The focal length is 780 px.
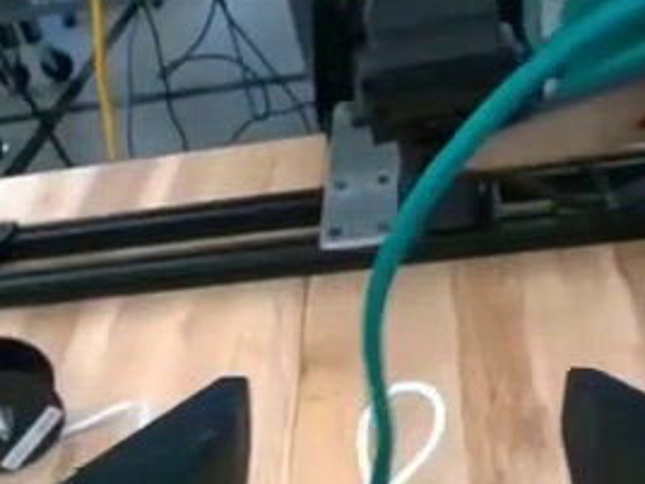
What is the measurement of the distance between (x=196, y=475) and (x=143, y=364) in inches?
16.14

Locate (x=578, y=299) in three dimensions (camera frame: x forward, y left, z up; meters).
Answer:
(0.444, -0.148, -0.033)

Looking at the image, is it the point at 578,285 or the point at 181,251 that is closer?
the point at 578,285

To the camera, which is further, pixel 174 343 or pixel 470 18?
pixel 174 343

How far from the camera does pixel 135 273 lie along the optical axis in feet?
1.720

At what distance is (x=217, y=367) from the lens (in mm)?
457

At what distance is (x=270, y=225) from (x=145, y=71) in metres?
2.214

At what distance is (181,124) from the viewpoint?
7.434 feet

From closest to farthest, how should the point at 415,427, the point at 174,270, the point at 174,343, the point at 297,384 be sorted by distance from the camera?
the point at 415,427
the point at 297,384
the point at 174,343
the point at 174,270

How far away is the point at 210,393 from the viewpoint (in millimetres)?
93

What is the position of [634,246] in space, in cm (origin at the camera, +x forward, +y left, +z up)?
(47.1, -19.1, -0.3)

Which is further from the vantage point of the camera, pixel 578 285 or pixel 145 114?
pixel 145 114

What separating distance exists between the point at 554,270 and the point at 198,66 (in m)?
2.236

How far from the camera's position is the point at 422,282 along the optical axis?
0.482 m

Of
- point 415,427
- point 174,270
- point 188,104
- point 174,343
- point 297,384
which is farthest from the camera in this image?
point 188,104

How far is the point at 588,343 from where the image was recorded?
0.415 metres

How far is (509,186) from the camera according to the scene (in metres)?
0.508

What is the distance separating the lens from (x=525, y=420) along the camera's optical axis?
383 mm

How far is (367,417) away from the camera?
401mm

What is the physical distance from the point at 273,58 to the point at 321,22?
0.500 m

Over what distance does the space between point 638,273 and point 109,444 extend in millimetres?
316

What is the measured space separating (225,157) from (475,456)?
1.190 ft

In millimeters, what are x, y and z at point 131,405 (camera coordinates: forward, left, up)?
(445, 109, -94)
